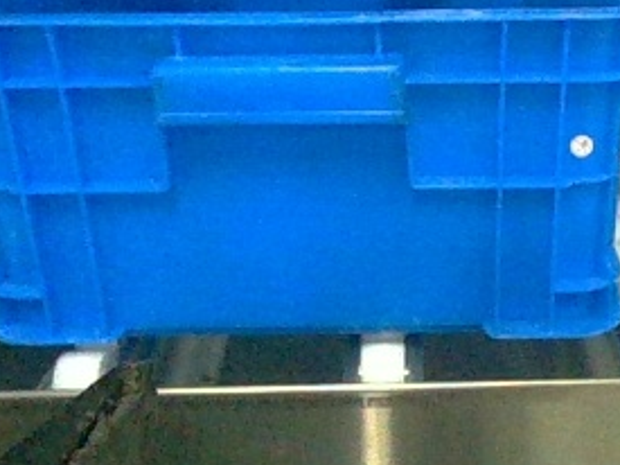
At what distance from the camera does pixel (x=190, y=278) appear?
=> Pixel (x=190, y=278) lies at roughly 44.8 cm from the camera.
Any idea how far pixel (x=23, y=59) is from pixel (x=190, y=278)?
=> Straight-line distance, pixel (x=23, y=59) to pixel (x=190, y=278): 12.4 cm.
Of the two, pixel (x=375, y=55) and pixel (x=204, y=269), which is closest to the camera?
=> Of pixel (x=375, y=55) and pixel (x=204, y=269), the camera is closer to pixel (x=375, y=55).
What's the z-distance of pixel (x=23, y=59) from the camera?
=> The distance from the camera to pixel (x=23, y=59) is 40.2 cm.
